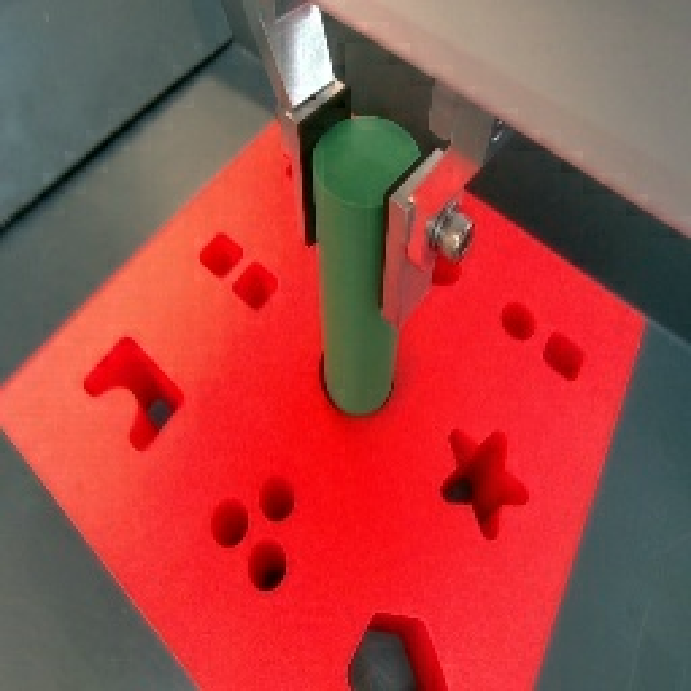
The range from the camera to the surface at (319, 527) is 7 inches.
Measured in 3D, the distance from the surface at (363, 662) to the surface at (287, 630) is 2 inches.
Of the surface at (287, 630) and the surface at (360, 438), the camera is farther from the surface at (360, 438).
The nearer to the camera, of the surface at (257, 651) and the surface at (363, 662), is the surface at (257, 651).
